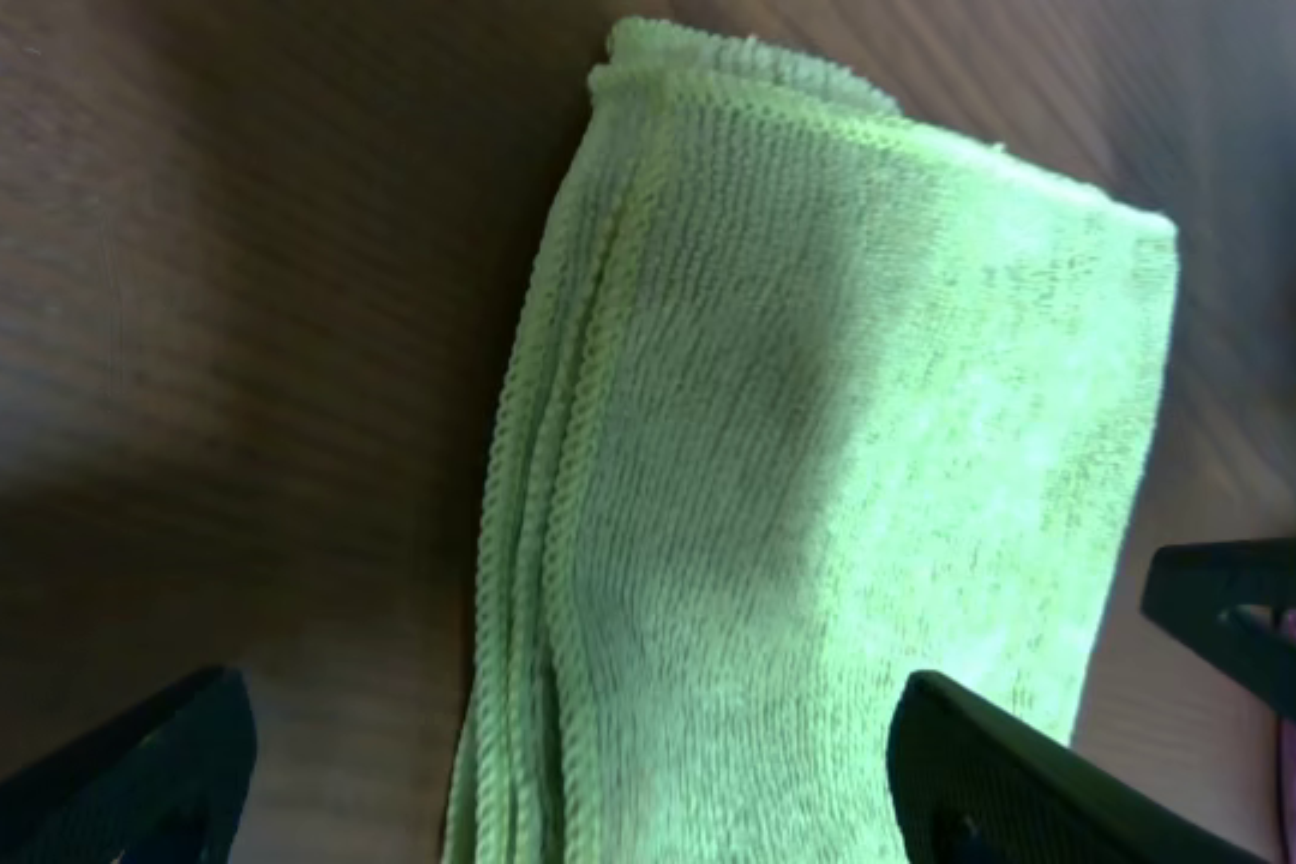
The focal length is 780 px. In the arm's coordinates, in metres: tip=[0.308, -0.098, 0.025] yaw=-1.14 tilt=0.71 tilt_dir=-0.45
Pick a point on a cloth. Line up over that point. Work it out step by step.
Cloth: pixel (829, 411)
Spot straight below the gripper: (435, 637)
Offset right in the image ~ 0.070 m
Offset up in the image ~ 0.036 m
Image right, in the arm's axes = (cos(yaw), sin(yaw)) = (cos(-1.14), sin(-1.14)) = (0.418, -0.909)
Image up, in the arm's axes = (-sin(yaw), cos(yaw)) = (0.909, 0.418)
Move = offset right * image right + offset up * image up = 0.070 * (0.418, -0.909) + 0.036 * (0.909, 0.418) = (0.062, -0.049) m
Target = tip + move = (0.308, -0.098) + (0.062, -0.049) = (0.370, -0.147) m
Distance to move = sqrt(0.062**2 + (-0.049)**2) = 0.079 m
Already lined up (within 0.02 m)? 0.079 >= 0.02, so no
